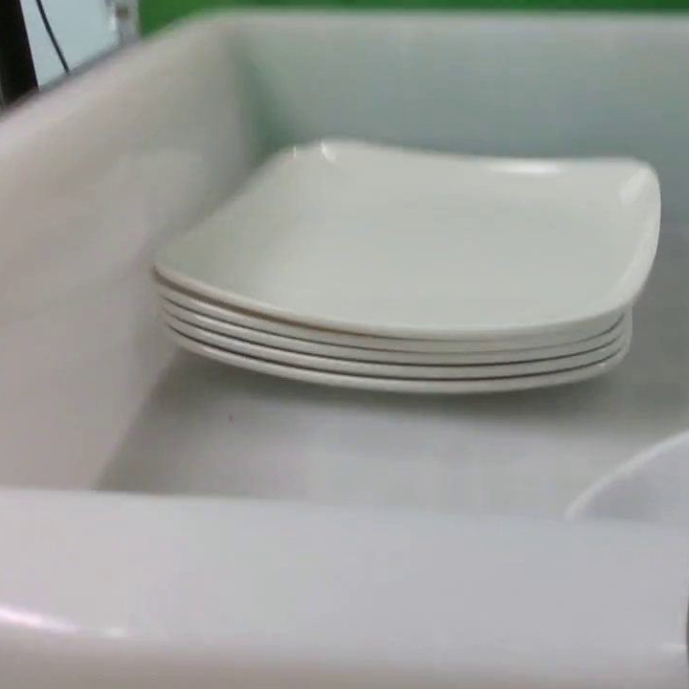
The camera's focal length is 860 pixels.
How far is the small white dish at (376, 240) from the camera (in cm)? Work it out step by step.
Physical size ≈ 25.8 cm
Opposite edges: (197, 228), (654, 257)
Apparent size = √((654 - 197)² + (257 - 228)²) = 458 px
Depth = focal length · physical size / apparent size = 860 · 25.8 / 458 = 48.4 cm
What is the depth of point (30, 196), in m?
0.34
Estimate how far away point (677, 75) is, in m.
0.56
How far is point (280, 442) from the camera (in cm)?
39.2
